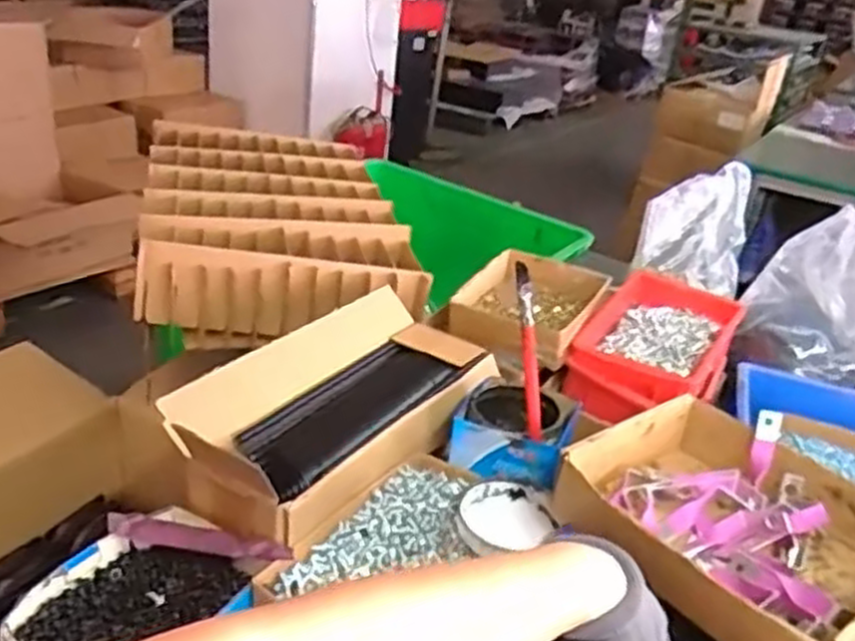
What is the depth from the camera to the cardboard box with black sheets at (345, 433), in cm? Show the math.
Opposite edges: (189, 510), (489, 353)
Physical size across the view ≈ 30.1 cm
Size in the image = √((489 − 189)² + (510 − 353)²) = 339 px
Focal length ≈ 800 px
Depth = focal length × physical size / size in the image = 800 × 30.1 / 339 = 71.0 cm
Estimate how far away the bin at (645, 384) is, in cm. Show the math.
Opposite edges: (660, 273), (611, 422)
Physical size across the view ≈ 17.4 cm
Size in the image = √((660 − 611)² + (422 − 273)²) = 157 px
Depth = focal length × physical size / size in the image = 800 × 17.4 / 157 = 88.7 cm
